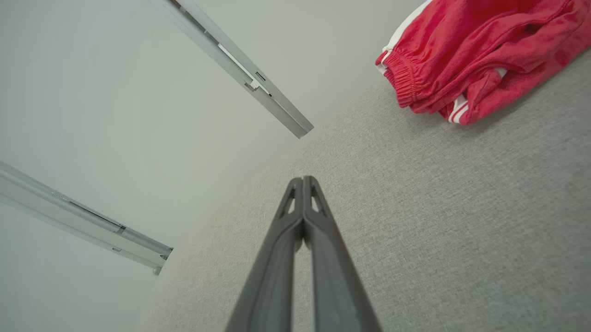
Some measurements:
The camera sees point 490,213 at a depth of 0.161 meters.
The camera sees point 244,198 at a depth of 0.496 meters.
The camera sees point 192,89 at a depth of 0.731 meters.
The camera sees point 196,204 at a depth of 1.043 meters.
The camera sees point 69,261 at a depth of 0.949 meters.
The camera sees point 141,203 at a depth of 1.042 meters.
